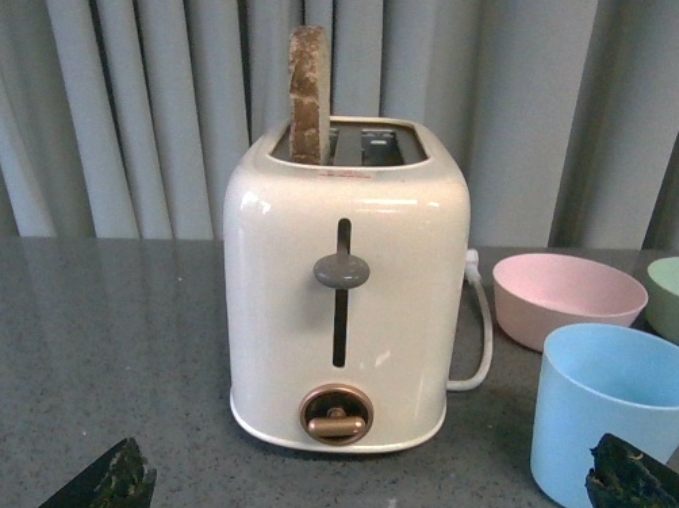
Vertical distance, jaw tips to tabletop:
15.6 centimetres
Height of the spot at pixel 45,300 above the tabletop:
0.0 centimetres
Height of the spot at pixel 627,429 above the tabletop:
6.9 centimetres
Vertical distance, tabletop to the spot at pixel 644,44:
21.0 centimetres
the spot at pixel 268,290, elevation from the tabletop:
11.1 centimetres
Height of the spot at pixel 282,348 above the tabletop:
8.1 centimetres
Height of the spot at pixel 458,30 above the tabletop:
22.0 centimetres
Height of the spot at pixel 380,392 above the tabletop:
5.7 centimetres
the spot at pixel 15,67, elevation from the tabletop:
18.2 centimetres
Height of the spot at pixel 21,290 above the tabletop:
0.0 centimetres
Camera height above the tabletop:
22.5 centimetres
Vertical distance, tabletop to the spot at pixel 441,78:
17.6 centimetres
